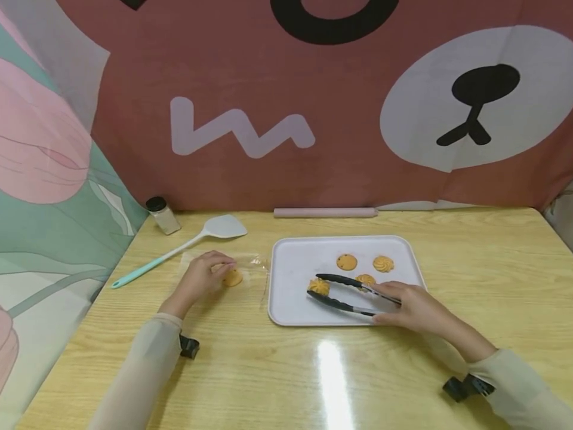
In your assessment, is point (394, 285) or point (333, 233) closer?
point (394, 285)

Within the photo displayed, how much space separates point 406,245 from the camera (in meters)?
0.620

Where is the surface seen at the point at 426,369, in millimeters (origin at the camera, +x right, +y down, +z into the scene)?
(225, 275, 449)

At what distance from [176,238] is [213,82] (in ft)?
1.328

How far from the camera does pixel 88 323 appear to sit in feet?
1.843

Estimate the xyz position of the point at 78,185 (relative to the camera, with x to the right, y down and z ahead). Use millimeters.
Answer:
(-399, -64, 547)

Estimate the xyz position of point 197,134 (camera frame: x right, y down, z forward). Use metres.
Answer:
(-0.178, -0.178, 0.568)

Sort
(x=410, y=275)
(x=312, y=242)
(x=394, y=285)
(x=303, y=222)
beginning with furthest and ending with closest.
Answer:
1. (x=303, y=222)
2. (x=312, y=242)
3. (x=410, y=275)
4. (x=394, y=285)

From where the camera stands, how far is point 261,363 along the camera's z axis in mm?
476

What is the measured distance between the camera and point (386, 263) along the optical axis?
0.589m

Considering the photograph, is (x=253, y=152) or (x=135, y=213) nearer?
(x=253, y=152)

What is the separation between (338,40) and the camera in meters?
0.445

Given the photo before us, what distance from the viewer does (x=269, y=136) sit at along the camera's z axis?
22.31 inches

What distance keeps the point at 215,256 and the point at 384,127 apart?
0.431 metres

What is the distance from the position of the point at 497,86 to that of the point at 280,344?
0.620 meters

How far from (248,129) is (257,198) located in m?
0.192

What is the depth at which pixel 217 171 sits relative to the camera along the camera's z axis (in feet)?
2.076

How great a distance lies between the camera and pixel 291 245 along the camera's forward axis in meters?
0.642

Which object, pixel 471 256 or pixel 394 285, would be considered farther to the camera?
pixel 471 256

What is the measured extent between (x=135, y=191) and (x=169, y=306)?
375 millimetres

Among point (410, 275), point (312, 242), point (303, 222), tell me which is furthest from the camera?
point (303, 222)

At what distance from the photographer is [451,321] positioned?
397 mm

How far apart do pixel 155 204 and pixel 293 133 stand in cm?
36.2
